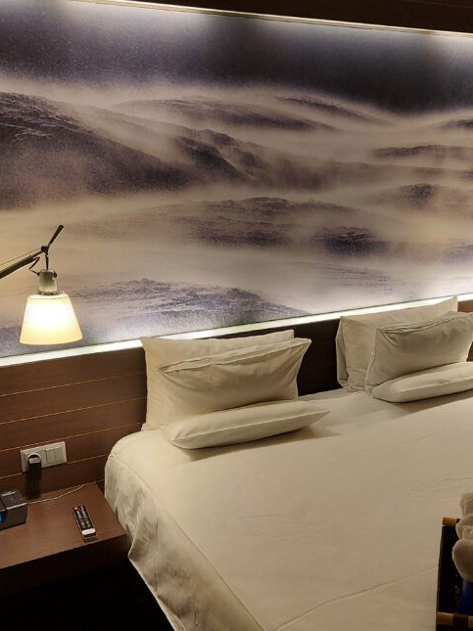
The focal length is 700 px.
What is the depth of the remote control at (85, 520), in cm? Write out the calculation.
Edge pixels: (77, 506), (91, 539)
Real span across the view: about 12.2 cm
Span in the image = sqrt((91 - 77)^2 + (539 - 506)^2) = 36 px
Depth = focal length * real span / span in the image = 700 * 12.2 / 36 = 237.2 cm
